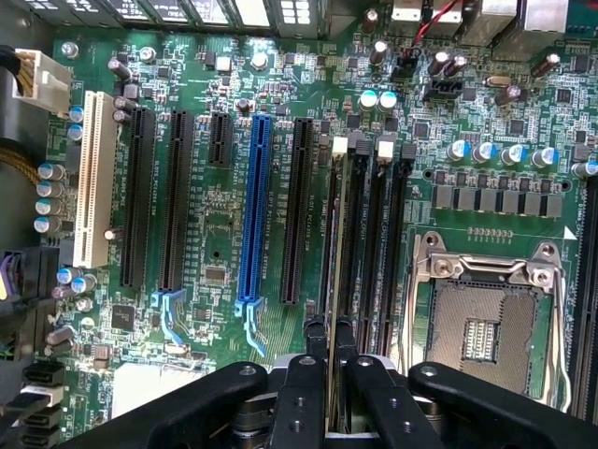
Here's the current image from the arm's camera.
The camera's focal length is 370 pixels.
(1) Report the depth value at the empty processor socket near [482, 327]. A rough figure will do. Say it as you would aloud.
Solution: Eighteen centimetres
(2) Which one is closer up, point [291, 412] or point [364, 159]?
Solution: Point [291, 412]
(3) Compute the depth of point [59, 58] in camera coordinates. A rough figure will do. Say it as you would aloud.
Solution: Nineteen centimetres
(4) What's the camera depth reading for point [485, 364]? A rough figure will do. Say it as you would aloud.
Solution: Eighteen centimetres
